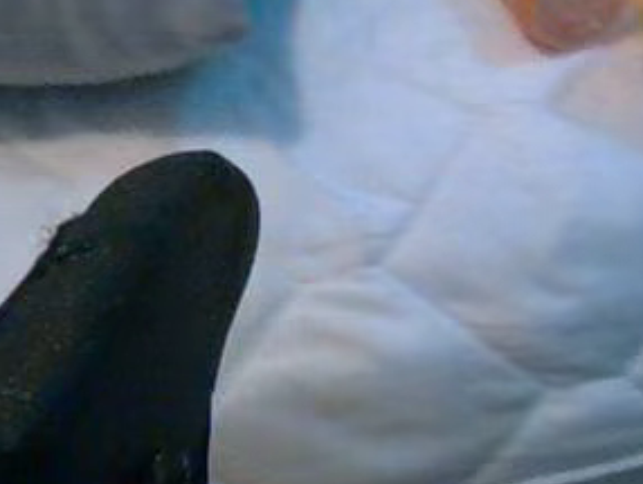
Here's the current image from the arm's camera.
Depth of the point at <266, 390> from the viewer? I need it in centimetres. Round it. About 37 cm.
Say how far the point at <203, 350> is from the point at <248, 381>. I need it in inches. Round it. About 11 in.
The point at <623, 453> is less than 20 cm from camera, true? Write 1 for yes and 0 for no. 0
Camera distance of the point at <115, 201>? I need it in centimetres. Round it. About 9 cm.
